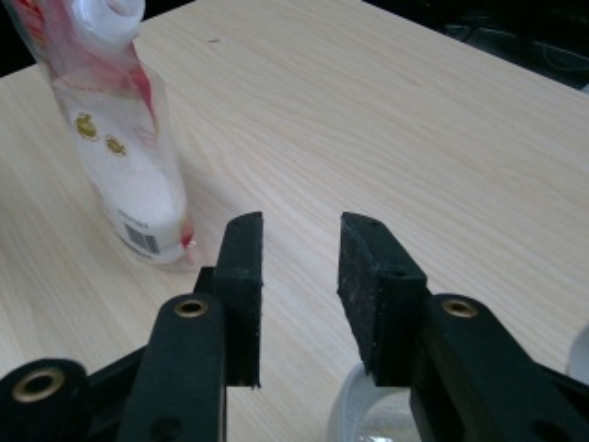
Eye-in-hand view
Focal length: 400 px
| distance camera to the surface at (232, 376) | 7.7 centimetres. |
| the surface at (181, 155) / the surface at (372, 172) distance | 17.5 centimetres. |
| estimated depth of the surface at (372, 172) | 35.9 centimetres. |
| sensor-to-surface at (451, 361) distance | 6.2 centimetres. |
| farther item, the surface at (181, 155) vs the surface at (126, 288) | The surface at (181, 155). |
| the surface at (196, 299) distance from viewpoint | 7.1 centimetres. |
